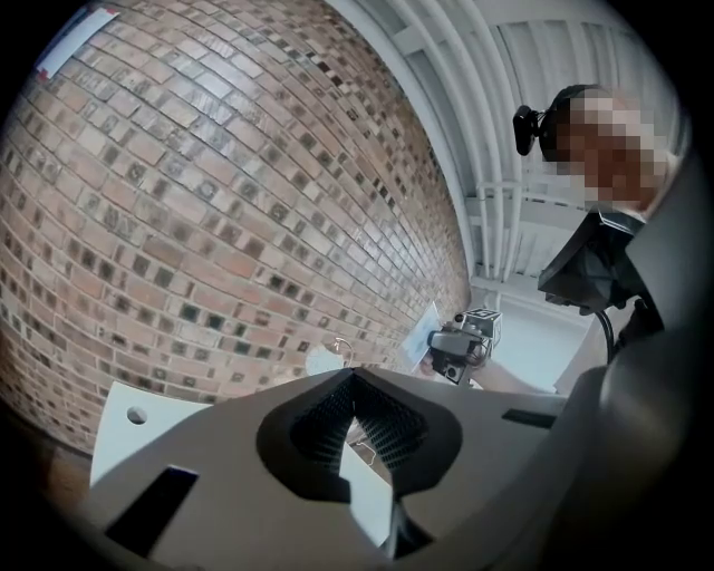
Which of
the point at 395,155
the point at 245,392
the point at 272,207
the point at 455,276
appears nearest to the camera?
the point at 272,207

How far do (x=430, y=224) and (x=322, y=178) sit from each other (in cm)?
82.1

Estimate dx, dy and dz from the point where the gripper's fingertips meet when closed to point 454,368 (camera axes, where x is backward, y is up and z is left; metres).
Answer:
(-0.150, -0.107, -0.179)

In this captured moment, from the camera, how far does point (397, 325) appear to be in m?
1.077

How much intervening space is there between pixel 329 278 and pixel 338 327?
239 mm

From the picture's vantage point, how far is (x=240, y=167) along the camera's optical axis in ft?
1.139

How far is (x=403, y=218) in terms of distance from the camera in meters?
0.834

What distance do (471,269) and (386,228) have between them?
220.0 cm

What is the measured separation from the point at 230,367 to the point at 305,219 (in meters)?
0.554

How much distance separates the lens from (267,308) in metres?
0.502

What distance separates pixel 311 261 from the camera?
1.854 ft

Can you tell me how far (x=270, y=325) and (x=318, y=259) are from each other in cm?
27.8

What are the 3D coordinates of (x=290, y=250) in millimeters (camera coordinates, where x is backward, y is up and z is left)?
(-505, 96, 194)

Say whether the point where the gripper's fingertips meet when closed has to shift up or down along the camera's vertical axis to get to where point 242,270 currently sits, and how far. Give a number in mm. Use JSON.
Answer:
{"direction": "up", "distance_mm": 83}

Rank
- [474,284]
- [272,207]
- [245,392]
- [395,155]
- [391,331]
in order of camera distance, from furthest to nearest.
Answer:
[474,284], [391,331], [395,155], [245,392], [272,207]

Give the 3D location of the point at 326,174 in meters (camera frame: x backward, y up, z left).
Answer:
(-0.510, 0.360, 0.088)

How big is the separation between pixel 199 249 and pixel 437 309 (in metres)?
1.785

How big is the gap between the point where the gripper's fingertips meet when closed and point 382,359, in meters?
1.099

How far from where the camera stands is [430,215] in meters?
1.017

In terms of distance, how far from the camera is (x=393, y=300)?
3.157ft

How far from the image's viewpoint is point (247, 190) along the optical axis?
0.377m

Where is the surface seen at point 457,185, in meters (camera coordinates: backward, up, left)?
(-1.244, 0.855, -0.944)

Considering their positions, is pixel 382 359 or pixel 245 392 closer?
pixel 245 392

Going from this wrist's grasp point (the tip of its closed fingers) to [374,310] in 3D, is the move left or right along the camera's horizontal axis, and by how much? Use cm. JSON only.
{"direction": "right", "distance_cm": 10.6}

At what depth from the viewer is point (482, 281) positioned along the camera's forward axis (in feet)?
7.577

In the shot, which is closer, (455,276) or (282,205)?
(282,205)

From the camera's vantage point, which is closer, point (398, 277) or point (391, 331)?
point (398, 277)
